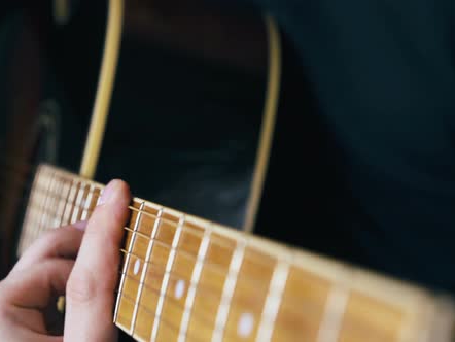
Query: The metal fret at (146,265) — real length?
Result: 4.7 cm
